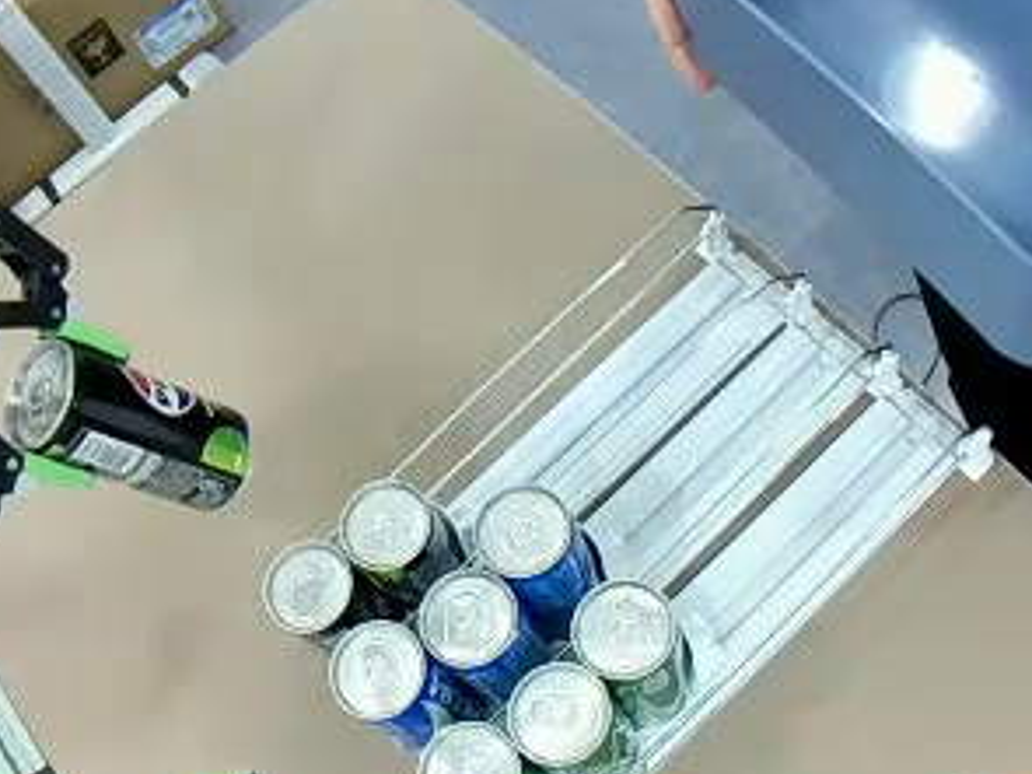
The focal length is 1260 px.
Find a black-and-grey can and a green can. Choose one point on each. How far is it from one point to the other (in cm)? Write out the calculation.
Black-and-grey can: pixel (85, 415), depth ≈ 50.7 cm
Green can: pixel (631, 635), depth ≈ 61.4 cm
Offset across the image ≈ 25.7 cm
Depth offset = 61.4 - 50.7 = 10.7 cm
Total distance = √(offset across the image² + depth offset²) = √(25.7² + 10.7²) = 27.8 cm
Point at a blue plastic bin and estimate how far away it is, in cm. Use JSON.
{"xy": [1019, 57], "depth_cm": 58.8}
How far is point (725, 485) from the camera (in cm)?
77.8
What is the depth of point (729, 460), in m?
0.784
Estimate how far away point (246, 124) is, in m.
0.959
